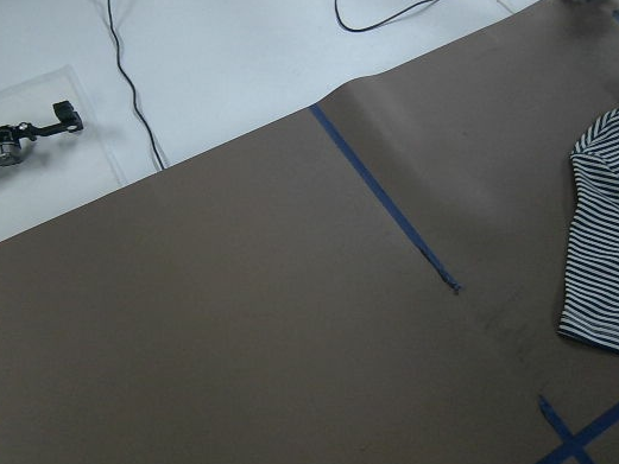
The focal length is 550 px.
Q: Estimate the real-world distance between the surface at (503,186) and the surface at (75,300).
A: 42.1 centimetres
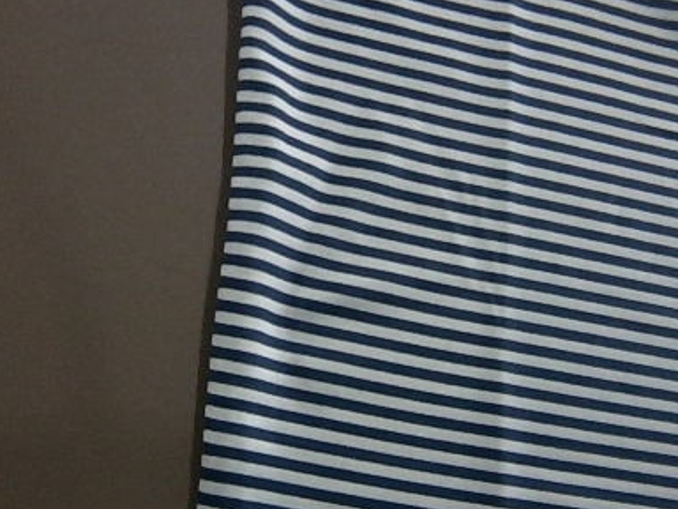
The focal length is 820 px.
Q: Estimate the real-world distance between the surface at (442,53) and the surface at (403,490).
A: 13.0 centimetres
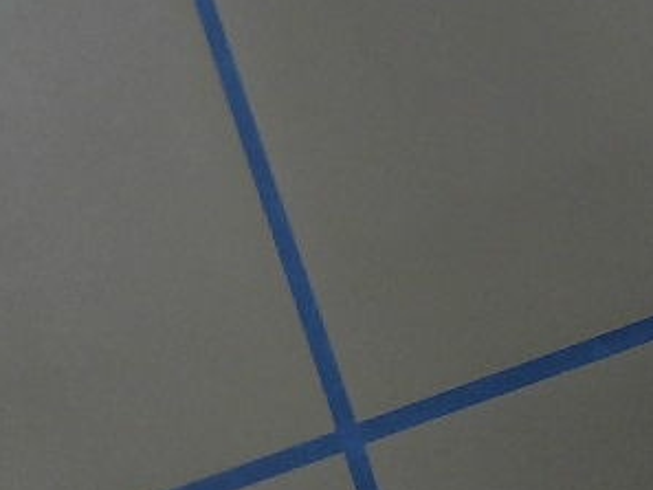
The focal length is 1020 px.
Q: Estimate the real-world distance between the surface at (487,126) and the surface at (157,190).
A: 16.6 centimetres
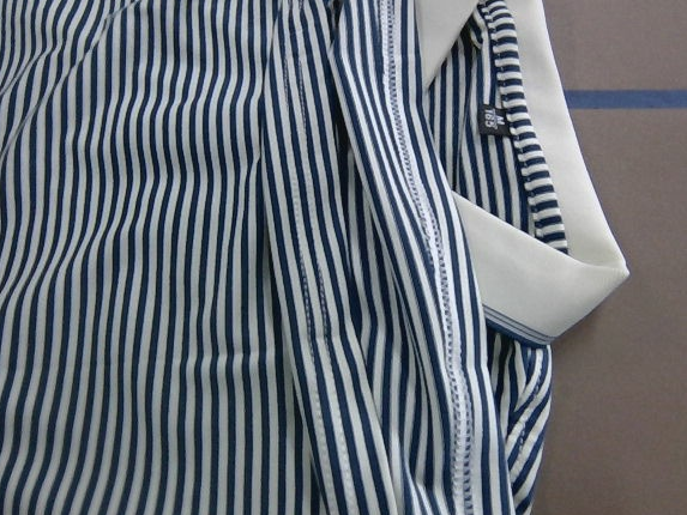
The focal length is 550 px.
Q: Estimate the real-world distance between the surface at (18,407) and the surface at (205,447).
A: 7.5 centimetres
